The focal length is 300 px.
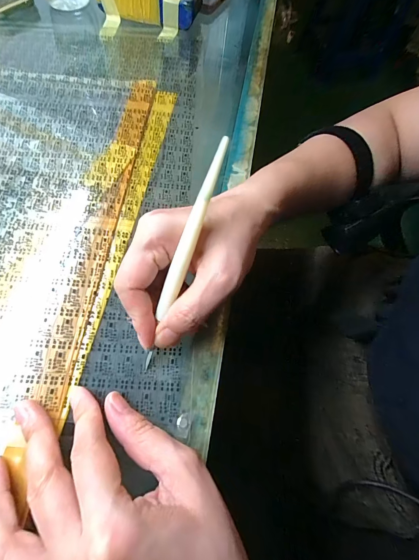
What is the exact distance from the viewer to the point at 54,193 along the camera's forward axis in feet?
0.77

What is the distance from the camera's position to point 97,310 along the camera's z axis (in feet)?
0.69

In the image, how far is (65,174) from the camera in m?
0.24

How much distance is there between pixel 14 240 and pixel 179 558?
0.22 m

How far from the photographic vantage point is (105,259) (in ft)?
0.73

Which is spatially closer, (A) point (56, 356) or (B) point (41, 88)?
(A) point (56, 356)

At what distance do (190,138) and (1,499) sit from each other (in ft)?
0.95

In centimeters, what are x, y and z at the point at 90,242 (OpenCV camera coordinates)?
(-9.6, -3.0, 22.5)

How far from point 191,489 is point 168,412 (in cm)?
4.6

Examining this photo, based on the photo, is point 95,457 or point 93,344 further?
point 93,344

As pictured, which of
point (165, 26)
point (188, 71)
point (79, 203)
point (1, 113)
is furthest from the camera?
point (165, 26)

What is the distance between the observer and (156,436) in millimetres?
174

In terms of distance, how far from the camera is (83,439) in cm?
15.9

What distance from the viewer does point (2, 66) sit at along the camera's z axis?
11.41 inches

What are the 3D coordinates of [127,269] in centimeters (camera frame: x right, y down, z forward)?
(-5.0, -0.8, 17.2)

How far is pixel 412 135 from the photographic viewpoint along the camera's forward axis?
265mm

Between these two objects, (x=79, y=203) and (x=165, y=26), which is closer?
(x=79, y=203)

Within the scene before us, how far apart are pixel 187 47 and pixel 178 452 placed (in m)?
0.41

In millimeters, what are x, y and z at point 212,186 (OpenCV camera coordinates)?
(1, -53, 159)

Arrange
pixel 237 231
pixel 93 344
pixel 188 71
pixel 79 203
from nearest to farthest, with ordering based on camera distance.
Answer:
pixel 237 231 < pixel 93 344 < pixel 79 203 < pixel 188 71

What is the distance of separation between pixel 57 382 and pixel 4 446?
0.04m

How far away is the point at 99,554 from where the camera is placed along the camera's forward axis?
0.401 feet

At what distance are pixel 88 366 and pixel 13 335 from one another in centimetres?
5.5
